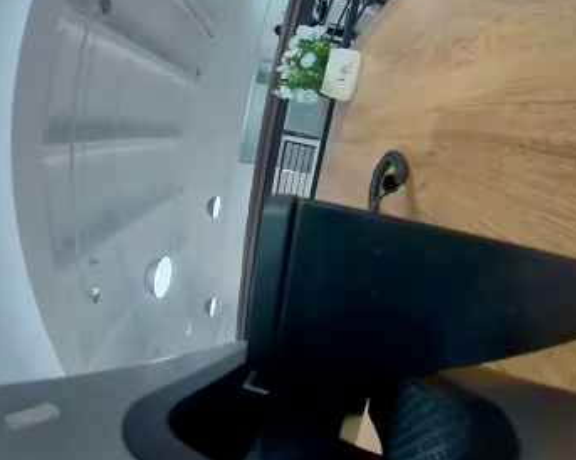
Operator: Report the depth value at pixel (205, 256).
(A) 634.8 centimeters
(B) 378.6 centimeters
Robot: (A) 634.8 centimeters
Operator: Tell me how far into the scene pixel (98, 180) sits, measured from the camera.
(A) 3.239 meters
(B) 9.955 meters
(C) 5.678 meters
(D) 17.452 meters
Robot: (A) 3.239 meters
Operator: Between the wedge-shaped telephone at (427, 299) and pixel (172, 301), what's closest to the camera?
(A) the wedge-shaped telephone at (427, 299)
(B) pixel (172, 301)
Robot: (A) the wedge-shaped telephone at (427, 299)
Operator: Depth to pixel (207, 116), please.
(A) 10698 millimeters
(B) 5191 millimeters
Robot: (B) 5191 millimeters
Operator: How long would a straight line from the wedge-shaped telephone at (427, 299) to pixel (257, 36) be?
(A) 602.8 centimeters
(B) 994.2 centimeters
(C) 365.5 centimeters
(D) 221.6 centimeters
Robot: (A) 602.8 centimeters
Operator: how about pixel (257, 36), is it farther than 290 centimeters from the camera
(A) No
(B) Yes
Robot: (B) Yes
